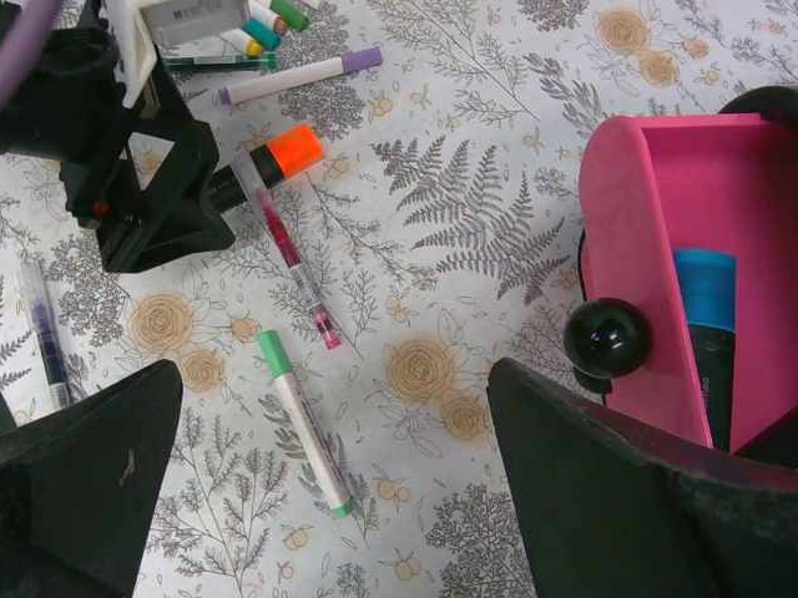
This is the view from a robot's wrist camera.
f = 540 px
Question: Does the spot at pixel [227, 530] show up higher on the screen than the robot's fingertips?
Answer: Nope.

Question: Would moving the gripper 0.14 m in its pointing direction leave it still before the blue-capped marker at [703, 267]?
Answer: Nope

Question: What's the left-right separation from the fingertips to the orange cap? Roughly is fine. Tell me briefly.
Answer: Roughly 0.03 m to the left.

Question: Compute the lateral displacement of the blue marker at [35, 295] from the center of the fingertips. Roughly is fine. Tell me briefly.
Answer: I'd say 0.20 m to the left.

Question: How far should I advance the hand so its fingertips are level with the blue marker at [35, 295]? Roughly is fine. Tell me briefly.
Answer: 0.15 m along the approach axis.

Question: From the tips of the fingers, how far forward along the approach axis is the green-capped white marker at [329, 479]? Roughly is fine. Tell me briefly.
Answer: About 0.05 m.

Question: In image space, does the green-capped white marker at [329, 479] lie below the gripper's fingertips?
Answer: Yep.

